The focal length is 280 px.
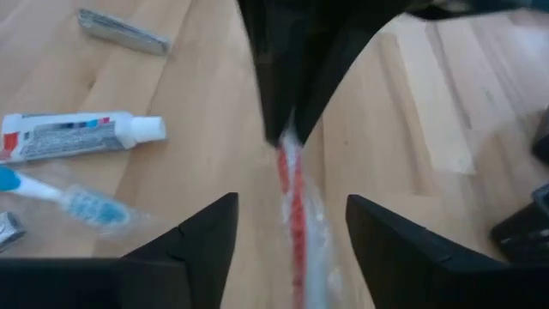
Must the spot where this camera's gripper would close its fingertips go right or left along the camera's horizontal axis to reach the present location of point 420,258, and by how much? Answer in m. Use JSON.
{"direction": "right", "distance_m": 0.023}

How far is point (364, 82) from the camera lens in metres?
0.267

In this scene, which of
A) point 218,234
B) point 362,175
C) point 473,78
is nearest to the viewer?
point 218,234

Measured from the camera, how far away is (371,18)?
106 mm

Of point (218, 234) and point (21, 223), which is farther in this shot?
point (21, 223)

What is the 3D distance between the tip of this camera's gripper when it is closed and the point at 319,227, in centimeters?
8.5

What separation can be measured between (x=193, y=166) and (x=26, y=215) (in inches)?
3.85

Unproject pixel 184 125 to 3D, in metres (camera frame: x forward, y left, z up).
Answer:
(0.209, 0.065, 0.023)

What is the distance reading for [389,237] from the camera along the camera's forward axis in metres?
0.074

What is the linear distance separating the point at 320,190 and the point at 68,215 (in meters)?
0.160

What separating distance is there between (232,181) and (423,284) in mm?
145

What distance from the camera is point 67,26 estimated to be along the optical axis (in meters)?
0.241

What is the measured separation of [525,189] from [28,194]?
0.363 metres

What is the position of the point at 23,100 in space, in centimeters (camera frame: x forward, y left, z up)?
(19.8, 17.7, 3.9)

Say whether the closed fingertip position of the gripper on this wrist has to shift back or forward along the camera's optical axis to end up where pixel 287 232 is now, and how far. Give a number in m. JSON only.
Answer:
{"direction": "forward", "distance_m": 0.072}

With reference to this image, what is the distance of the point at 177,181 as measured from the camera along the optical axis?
18.6cm

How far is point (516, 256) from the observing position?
18.7 centimetres

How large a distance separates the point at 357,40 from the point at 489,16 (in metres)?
0.405

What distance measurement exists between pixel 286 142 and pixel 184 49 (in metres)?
0.177

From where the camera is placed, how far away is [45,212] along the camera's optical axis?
16.2 centimetres

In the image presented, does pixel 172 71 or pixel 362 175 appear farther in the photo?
pixel 172 71

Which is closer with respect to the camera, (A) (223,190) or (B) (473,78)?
(A) (223,190)

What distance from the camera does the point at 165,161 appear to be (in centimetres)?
19.2

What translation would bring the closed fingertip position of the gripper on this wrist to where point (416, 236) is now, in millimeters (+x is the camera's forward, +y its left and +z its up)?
(-39, -26, -2)

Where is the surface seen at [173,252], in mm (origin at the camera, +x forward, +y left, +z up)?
(62, 22, -21)

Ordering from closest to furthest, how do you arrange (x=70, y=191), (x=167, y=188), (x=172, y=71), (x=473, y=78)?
(x=70, y=191), (x=167, y=188), (x=172, y=71), (x=473, y=78)

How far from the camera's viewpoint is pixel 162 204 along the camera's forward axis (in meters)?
0.177
